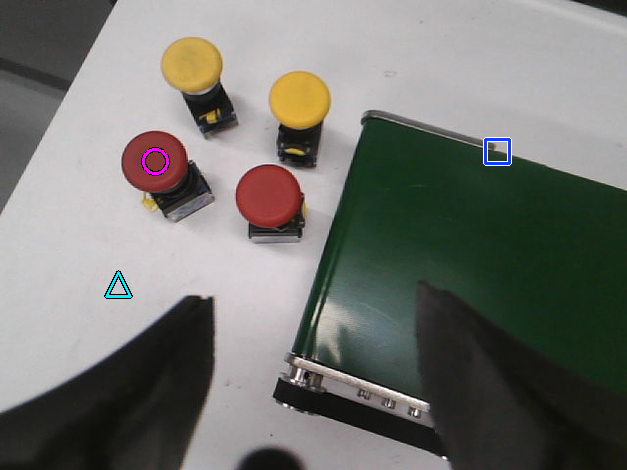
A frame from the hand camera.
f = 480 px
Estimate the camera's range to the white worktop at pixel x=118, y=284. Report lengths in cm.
34.0 cm
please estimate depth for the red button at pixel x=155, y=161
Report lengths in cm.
28.5 cm
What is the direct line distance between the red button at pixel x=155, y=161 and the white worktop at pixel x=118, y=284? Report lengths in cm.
10.6 cm
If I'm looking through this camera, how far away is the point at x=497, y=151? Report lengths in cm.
29.2 cm
